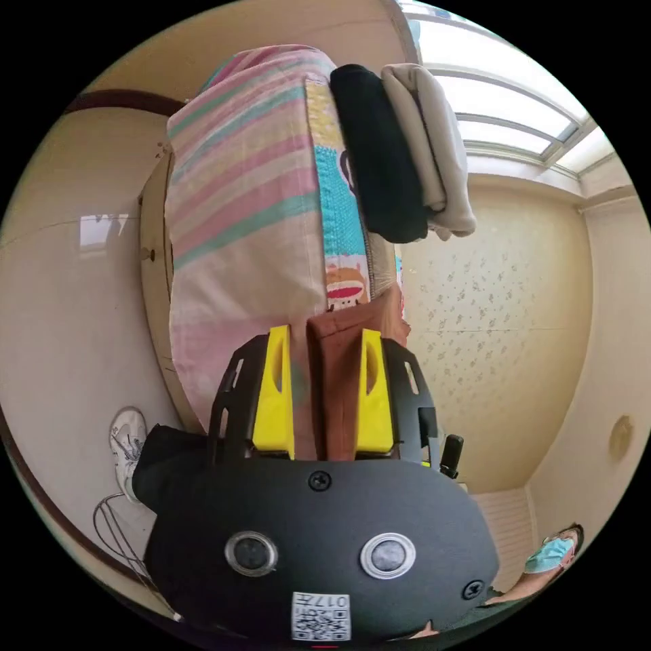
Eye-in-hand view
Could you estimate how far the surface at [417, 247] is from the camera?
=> 5.2 feet.
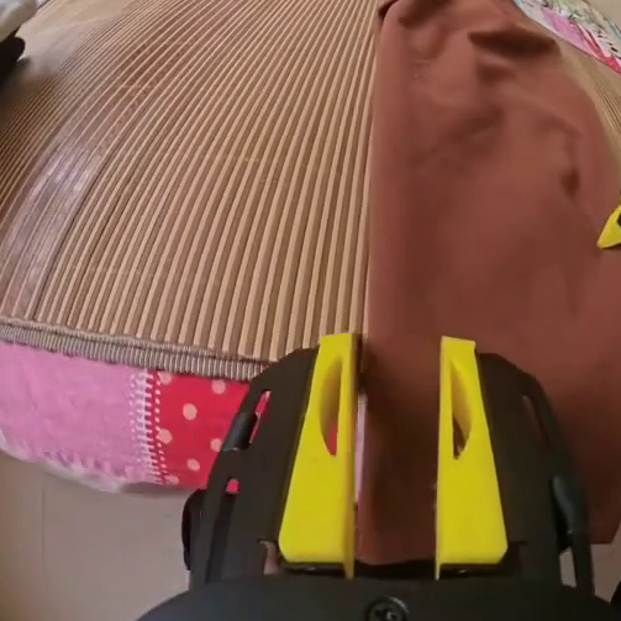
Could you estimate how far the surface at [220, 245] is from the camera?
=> 0.7 feet.
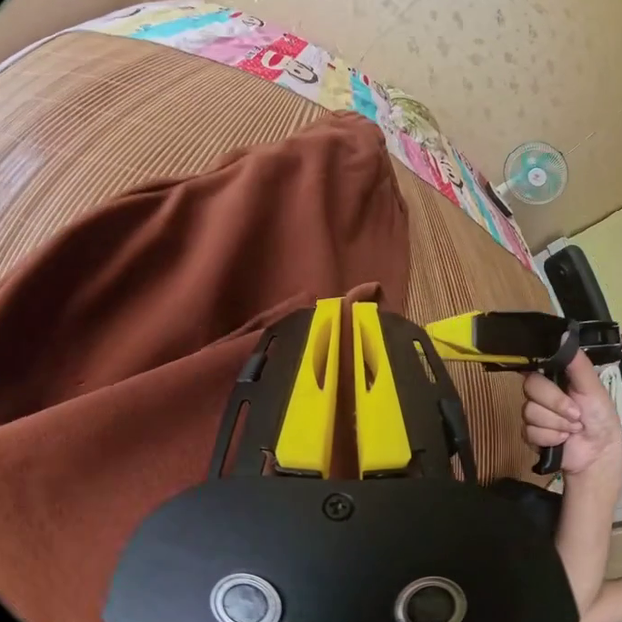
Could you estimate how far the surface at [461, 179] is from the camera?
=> 3.0 feet.
